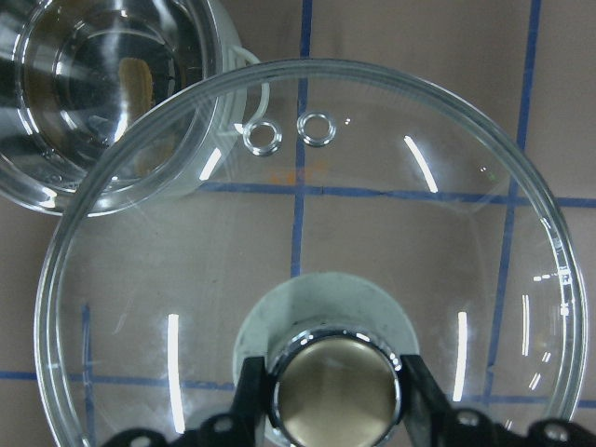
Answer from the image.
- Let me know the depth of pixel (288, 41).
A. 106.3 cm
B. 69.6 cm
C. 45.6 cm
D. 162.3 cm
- C
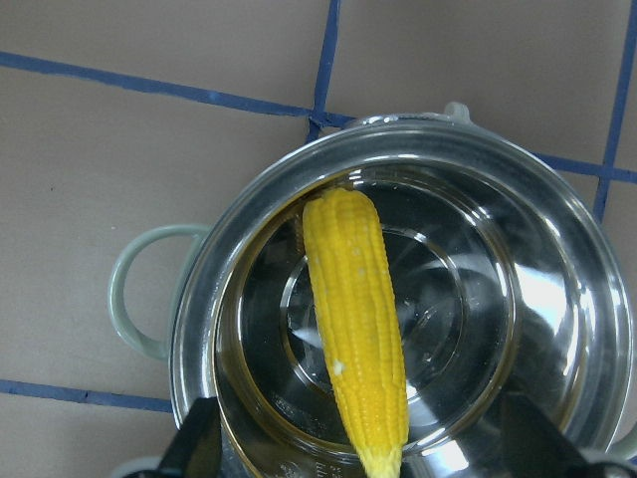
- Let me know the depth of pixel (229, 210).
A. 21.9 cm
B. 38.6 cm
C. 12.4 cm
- A
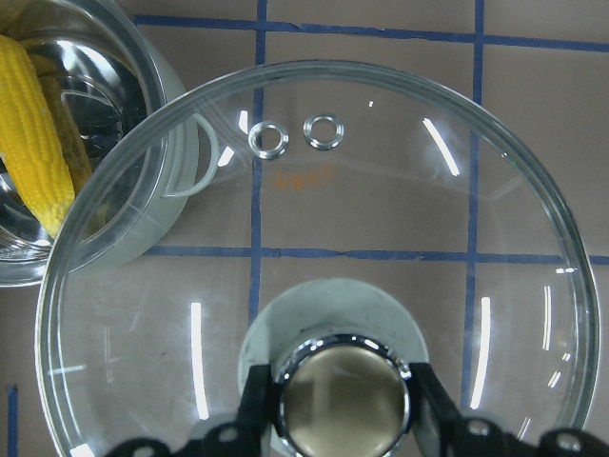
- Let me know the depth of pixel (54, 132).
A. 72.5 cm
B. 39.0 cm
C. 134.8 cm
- B
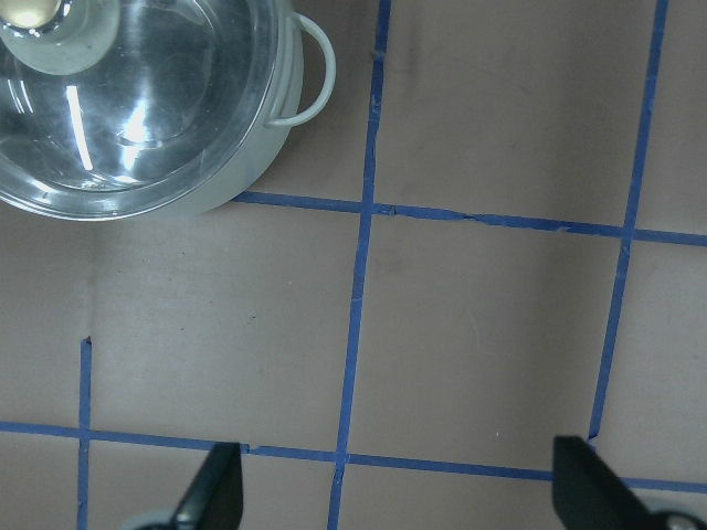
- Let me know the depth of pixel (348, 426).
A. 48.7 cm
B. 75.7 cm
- A
